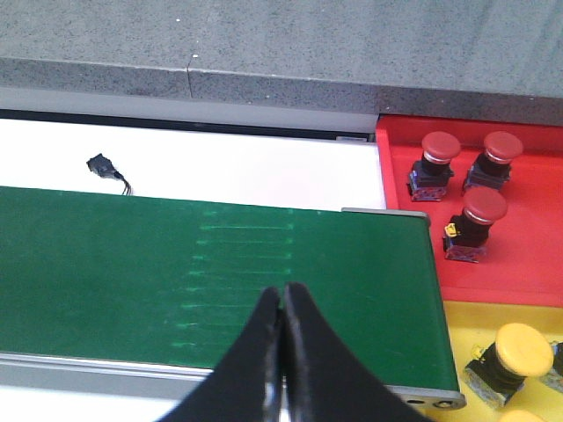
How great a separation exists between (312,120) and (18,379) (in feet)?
1.30

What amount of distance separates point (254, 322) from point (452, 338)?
0.35 metres

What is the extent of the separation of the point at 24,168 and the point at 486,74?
0.54m

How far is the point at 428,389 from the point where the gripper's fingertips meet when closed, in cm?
22.0

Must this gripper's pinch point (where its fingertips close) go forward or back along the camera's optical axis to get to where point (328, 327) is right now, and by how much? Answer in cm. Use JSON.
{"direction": "back", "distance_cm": 2.9}

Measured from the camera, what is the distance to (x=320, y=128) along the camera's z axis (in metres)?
0.55

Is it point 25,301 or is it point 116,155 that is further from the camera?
point 116,155

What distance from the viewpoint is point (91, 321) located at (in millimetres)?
315

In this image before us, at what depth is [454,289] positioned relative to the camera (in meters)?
0.38

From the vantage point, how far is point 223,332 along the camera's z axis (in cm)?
31.3

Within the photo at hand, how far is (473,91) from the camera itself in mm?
473

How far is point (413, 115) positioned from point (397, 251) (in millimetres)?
211

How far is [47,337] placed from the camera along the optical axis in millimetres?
306

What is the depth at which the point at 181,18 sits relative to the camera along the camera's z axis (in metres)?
0.55

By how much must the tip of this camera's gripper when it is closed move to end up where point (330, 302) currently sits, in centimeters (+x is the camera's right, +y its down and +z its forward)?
(3.6, 4.6, 21.4)

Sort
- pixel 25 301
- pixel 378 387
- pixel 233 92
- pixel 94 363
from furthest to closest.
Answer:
pixel 233 92, pixel 25 301, pixel 94 363, pixel 378 387

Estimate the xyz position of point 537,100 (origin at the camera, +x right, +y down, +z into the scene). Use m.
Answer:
(0.280, -0.109, 0.475)

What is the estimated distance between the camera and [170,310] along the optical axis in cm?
32.2

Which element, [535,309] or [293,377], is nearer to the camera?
[293,377]

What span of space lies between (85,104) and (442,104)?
0.43 m

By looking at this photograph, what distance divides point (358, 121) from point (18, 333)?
0.41 metres

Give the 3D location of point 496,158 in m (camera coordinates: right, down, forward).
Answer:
(0.220, -0.043, 0.441)

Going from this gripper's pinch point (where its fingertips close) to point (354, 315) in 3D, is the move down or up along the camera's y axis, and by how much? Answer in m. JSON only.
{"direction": "down", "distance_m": 0.054}

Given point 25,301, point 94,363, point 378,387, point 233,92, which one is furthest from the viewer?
point 233,92

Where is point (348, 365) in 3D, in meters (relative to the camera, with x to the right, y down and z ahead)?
(0.012, 0.028, 0.075)

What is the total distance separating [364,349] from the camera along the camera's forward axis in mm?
308
